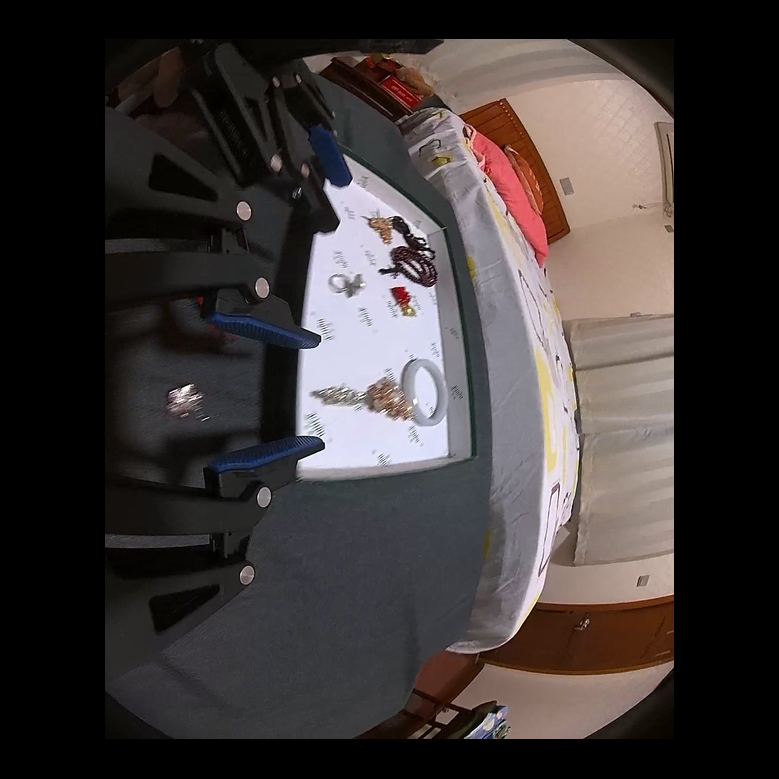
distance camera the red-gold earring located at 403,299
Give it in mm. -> 264 mm
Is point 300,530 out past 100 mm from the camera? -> yes
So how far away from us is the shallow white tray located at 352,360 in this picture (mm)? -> 213 mm
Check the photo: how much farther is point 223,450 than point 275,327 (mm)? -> 47 mm
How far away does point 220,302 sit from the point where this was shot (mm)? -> 61 mm
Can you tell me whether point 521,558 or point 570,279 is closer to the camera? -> point 521,558
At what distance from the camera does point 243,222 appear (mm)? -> 63 mm
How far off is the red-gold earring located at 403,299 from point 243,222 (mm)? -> 216 mm
